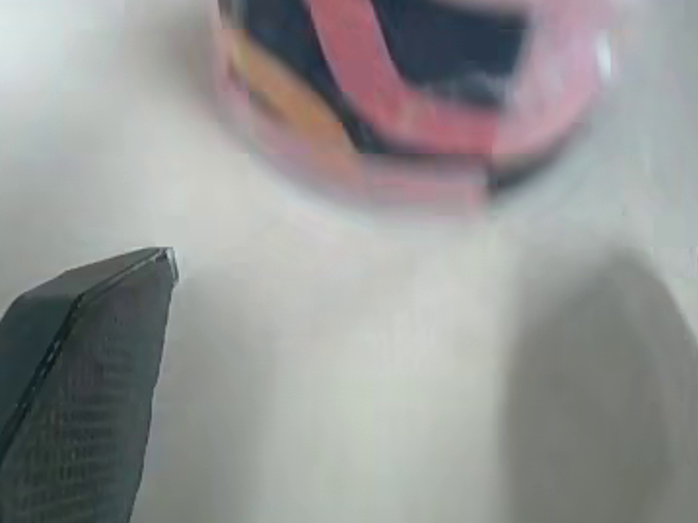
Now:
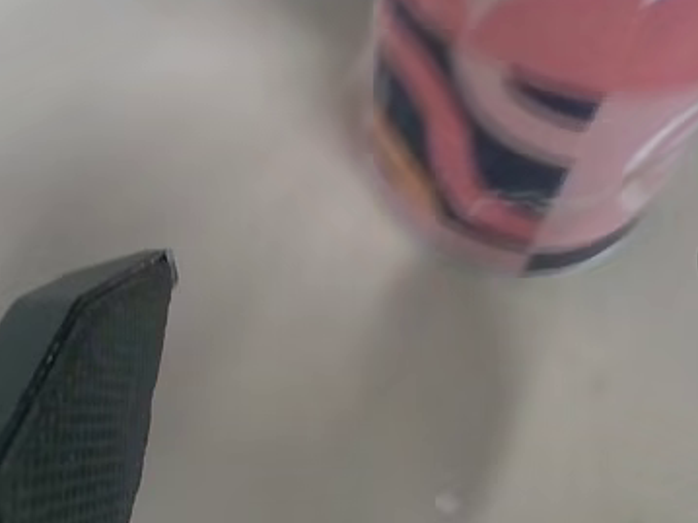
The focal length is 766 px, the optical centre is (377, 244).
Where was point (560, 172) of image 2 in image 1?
moved
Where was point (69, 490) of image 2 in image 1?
on the gripper
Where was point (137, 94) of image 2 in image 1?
out of view
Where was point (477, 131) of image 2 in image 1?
moved
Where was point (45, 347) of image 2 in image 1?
on the gripper
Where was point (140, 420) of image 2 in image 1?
on the gripper
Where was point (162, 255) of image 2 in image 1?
on the gripper
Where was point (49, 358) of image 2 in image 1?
on the gripper
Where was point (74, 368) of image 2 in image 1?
on the gripper
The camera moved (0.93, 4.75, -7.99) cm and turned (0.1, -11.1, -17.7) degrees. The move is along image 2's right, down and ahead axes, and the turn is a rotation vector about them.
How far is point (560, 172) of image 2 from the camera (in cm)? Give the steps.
Same point in image 1: it moved, so can't triangulate
Depth ≈ 12.6 cm
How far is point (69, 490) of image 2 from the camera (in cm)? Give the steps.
Same point in image 1: it moves with the camera, so can't triangulate
Depth ≈ 6.8 cm
